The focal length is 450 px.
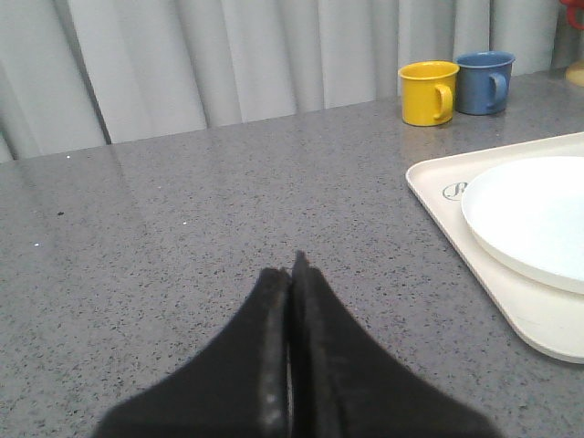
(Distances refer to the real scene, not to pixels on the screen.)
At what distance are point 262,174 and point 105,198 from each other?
0.193 meters

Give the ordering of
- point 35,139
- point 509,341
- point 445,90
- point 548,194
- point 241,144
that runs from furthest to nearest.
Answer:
point 35,139, point 241,144, point 445,90, point 548,194, point 509,341

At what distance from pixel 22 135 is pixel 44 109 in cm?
6.4

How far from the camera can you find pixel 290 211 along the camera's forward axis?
0.463 m

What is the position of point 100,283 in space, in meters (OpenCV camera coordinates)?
(-0.170, 0.075, 0.400)

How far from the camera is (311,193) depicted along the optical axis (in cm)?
48.9

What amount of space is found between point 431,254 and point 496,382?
0.410 ft

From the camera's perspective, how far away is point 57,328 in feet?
1.174

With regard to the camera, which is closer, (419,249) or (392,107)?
(419,249)

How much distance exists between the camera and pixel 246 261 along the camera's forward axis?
399 millimetres

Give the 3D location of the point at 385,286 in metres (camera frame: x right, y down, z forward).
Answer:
(0.072, 0.068, 0.348)

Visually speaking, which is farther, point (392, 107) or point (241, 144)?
point (392, 107)

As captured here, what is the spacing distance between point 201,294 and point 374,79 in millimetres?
485

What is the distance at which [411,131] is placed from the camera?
1.971 feet

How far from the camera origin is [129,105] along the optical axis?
680mm

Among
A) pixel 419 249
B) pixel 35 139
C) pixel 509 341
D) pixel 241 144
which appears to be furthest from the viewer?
pixel 35 139

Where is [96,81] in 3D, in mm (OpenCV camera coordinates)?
(-286, -171, 657)

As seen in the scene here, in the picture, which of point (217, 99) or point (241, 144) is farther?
point (217, 99)

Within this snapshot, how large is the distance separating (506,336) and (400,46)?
518 millimetres

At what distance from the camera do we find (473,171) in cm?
47.9

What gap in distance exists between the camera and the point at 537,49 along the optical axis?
0.717 m

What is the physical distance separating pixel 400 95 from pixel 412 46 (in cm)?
7.9

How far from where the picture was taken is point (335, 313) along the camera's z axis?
9.3cm
